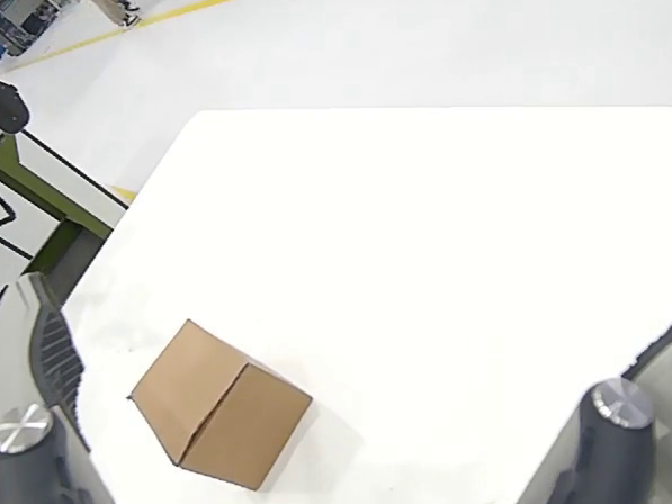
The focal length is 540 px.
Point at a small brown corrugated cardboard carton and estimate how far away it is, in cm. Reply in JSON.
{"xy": [223, 419], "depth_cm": 35.8}
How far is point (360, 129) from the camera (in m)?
0.57
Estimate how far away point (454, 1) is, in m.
1.73
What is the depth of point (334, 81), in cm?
185.5
